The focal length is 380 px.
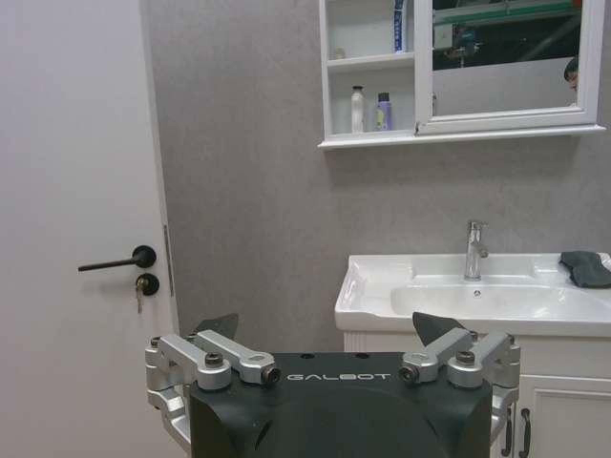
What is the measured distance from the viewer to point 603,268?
1.045 m

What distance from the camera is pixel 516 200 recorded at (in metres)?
1.166

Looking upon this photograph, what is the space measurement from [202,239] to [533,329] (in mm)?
1071

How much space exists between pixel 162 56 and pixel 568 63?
1.265 metres

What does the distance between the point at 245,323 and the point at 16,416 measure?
800 mm

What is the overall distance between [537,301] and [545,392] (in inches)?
13.24

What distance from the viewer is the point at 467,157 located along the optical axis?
1.171 m

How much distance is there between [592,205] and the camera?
3.702 ft

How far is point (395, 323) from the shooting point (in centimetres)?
87.1

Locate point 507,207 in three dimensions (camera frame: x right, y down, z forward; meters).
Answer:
(0.635, -0.082, 1.174)

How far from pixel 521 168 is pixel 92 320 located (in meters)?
1.242

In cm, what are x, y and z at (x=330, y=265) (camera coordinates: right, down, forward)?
(8.5, 11.3, 131.5)

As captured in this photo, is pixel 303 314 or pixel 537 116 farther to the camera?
pixel 303 314

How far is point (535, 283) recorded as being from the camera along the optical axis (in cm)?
111.4

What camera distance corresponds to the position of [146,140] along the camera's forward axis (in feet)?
2.485

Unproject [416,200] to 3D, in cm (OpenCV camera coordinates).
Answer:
(36.0, -10.7, 122.2)

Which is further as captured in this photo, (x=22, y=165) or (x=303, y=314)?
(x=303, y=314)

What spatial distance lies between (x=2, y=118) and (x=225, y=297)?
0.889 meters

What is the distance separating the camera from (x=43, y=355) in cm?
74.6

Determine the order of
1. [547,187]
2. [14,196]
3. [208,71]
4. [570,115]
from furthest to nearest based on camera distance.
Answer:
[208,71], [547,187], [570,115], [14,196]

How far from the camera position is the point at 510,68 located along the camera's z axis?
3.413 feet

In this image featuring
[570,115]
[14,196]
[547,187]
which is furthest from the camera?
[547,187]

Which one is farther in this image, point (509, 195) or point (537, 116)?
point (509, 195)
